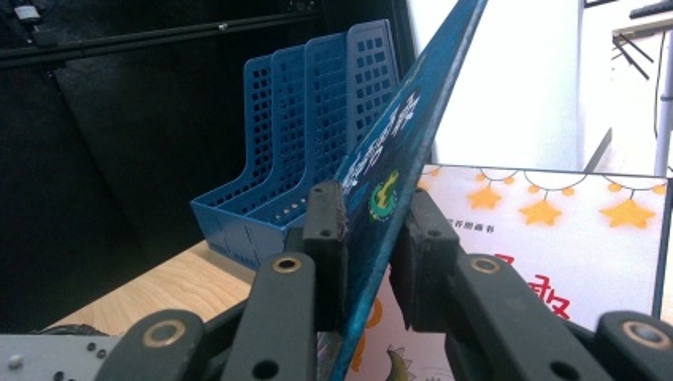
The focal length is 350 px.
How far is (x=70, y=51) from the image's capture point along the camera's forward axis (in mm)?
980

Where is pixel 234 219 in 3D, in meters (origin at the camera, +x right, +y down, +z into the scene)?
(-0.133, 0.039, 0.451)

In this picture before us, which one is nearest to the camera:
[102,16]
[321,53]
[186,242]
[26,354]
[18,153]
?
[26,354]

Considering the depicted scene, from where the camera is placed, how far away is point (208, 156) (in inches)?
50.44

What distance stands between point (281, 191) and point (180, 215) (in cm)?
82.3

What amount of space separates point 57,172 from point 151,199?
0.264m

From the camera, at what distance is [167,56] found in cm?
116.2

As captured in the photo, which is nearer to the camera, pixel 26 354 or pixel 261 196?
pixel 26 354

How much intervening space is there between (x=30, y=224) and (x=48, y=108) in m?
0.333

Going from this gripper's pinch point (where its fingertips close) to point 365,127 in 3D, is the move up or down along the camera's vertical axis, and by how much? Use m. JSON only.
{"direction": "up", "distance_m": 0.089}

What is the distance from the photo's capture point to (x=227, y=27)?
1.229 metres

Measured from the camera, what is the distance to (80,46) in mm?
990

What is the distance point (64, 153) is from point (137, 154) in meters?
0.190

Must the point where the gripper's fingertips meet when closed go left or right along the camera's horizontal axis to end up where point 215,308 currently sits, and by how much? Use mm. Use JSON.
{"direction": "left", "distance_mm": 157}

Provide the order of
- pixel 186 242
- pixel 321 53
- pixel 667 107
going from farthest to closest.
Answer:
pixel 667 107
pixel 186 242
pixel 321 53

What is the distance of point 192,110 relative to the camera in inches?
48.35

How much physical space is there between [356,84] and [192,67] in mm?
994

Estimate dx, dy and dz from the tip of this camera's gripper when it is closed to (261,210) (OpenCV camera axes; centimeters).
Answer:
(-10.5, 2.0, 33.3)

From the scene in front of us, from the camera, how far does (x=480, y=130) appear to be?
5.094 ft

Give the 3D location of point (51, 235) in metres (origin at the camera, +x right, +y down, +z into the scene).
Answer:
(-0.829, 0.133, 0.998)

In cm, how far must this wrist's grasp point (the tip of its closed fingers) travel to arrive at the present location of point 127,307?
49.2

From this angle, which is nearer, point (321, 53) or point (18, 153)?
point (321, 53)

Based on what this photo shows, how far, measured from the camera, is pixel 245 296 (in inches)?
16.98

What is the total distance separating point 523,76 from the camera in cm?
141.0

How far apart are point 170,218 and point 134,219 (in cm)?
11.5

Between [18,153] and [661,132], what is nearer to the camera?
[18,153]

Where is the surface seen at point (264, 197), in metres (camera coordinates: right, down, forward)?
(-0.114, 0.012, 0.551)
